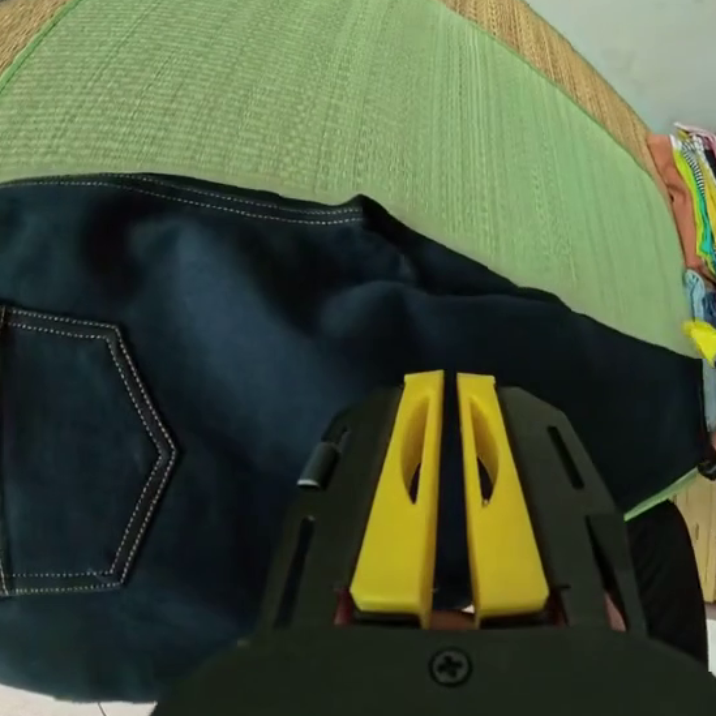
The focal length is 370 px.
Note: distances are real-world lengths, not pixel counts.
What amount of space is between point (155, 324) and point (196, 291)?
1.34 inches

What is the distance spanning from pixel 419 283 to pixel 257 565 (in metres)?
0.258

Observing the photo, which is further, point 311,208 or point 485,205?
point 485,205

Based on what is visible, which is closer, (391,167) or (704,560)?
(391,167)

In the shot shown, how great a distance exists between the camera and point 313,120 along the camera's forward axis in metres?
0.348

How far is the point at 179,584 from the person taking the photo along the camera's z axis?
0.635 feet

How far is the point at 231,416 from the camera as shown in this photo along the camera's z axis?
0.237 m

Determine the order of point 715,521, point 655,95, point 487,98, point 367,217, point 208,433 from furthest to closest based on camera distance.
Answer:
1. point 715,521
2. point 655,95
3. point 487,98
4. point 367,217
5. point 208,433

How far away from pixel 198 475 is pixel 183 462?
13 mm

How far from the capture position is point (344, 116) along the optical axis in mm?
365

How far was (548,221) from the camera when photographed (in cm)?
48.6

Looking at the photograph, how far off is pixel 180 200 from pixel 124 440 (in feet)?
0.523

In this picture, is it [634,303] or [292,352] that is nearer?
[292,352]

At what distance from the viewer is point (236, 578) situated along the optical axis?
0.208 m

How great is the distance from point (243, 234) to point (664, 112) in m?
1.475

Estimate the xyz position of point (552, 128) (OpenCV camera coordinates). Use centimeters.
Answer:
(33.7, -45.0, 55.5)

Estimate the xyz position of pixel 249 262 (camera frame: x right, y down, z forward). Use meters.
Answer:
(-0.078, -0.067, 0.257)

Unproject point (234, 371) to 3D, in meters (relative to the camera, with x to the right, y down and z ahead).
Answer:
(-0.083, 0.007, 0.243)

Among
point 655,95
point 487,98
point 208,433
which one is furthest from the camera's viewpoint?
point 655,95

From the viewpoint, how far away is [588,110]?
664mm

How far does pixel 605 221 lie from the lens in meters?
0.579

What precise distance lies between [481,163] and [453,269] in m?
0.216

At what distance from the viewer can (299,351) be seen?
260 millimetres
